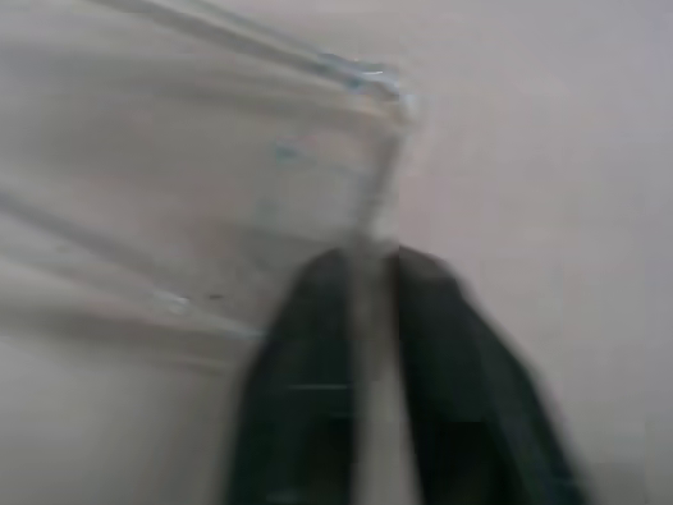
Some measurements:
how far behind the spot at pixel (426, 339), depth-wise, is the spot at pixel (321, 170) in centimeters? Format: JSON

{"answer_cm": 3.8}

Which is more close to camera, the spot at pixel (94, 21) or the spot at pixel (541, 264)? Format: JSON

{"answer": "spot at pixel (541, 264)"}

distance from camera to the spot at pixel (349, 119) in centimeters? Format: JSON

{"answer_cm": 12.1}

